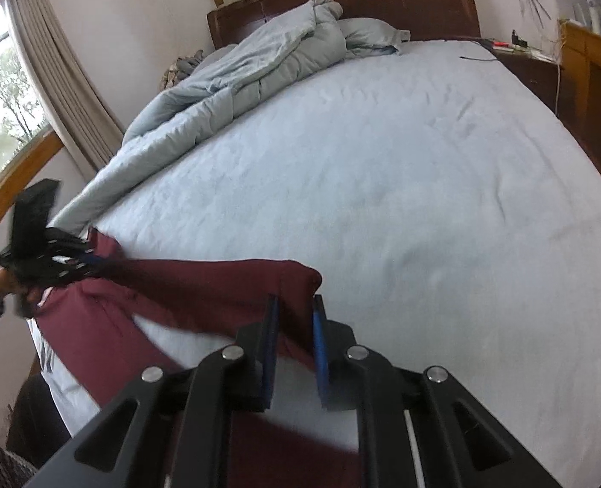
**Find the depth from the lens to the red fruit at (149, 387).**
I don't see a red fruit.

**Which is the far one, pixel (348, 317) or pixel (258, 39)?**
Pixel (258, 39) is more distant.

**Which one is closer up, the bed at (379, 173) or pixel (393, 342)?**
That's pixel (393, 342).

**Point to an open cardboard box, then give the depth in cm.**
This photo doesn't show any open cardboard box.

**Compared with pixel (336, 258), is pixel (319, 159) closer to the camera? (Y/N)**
N

